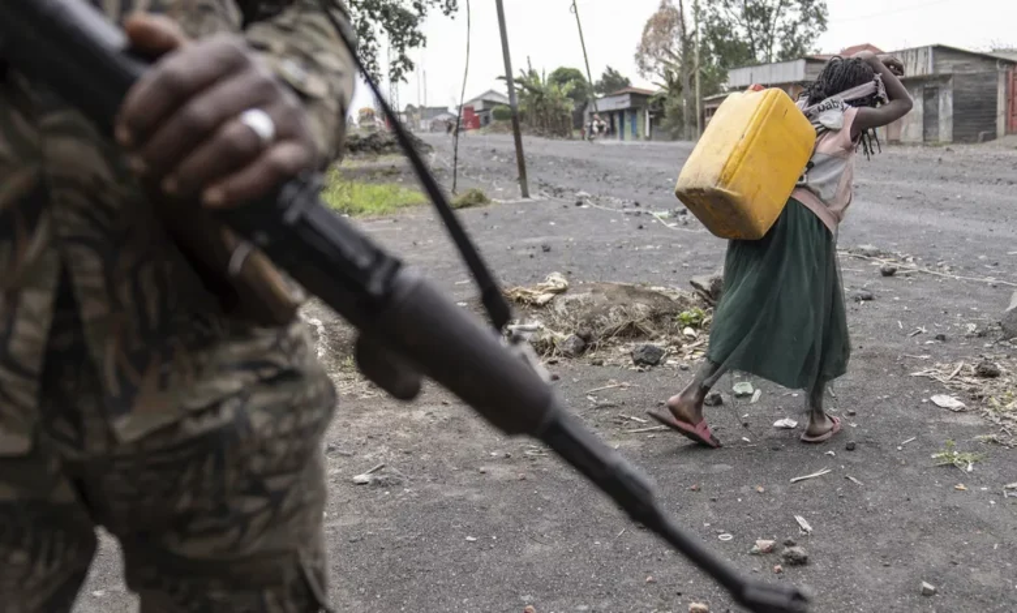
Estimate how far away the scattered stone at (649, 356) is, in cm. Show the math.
Edge pixels: (631, 355), (664, 355)
True size: about 18.4 cm
Size in the image = 664 - 631 = 33 px
Focal length: about 960 px
Distance from the camera = focal length * true size / size in the image = 960 * 18.4 / 33 = 535.3 cm
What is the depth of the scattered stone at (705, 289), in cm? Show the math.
Edge pixels: (712, 273), (712, 306)
True size: about 20.6 cm
Size in the image = 306 - 273 = 33 px
Distance from the camera = focal length * true size / size in the image = 960 * 20.6 / 33 = 599.3 cm
